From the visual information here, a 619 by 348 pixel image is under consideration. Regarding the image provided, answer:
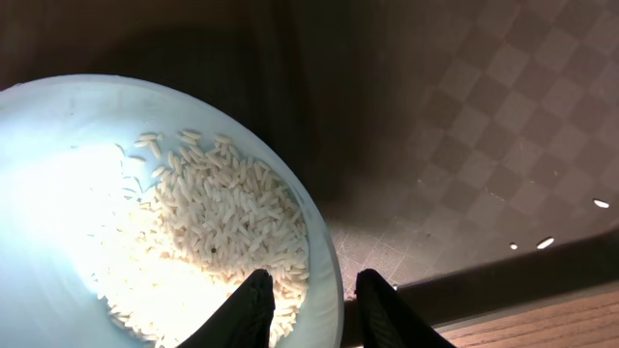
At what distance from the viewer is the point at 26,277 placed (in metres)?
0.11

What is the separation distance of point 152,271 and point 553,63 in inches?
6.71

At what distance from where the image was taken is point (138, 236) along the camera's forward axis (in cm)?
12.2

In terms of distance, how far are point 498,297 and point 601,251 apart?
44mm

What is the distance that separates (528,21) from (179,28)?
0.12m

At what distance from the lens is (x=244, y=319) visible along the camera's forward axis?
64 mm

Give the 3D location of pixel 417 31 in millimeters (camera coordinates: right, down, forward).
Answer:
(38, -51, 112)

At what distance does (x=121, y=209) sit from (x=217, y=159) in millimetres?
44

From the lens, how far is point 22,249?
11.3 cm

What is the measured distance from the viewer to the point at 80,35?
114 mm

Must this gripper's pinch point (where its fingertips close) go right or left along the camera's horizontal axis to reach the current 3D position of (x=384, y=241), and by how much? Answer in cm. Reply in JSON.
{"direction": "right", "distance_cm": 3.1}

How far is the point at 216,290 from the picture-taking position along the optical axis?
12.1 cm

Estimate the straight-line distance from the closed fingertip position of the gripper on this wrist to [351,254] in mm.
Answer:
39

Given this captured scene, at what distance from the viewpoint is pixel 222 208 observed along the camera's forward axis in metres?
0.12

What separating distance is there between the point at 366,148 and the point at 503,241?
0.226 feet

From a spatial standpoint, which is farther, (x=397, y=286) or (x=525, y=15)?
(x=397, y=286)

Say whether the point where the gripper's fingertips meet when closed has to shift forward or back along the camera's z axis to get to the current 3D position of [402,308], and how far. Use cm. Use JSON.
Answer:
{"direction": "back", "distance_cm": 2.8}

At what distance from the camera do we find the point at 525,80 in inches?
4.50

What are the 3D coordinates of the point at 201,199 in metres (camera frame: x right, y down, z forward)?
(-0.041, 0.009, 0.116)

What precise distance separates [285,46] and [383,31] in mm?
35

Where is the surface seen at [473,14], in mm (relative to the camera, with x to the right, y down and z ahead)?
(57, -57, 110)

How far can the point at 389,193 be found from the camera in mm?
125

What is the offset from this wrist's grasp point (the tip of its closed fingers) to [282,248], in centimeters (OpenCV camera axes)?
(-1.0, -0.7, 1.9)
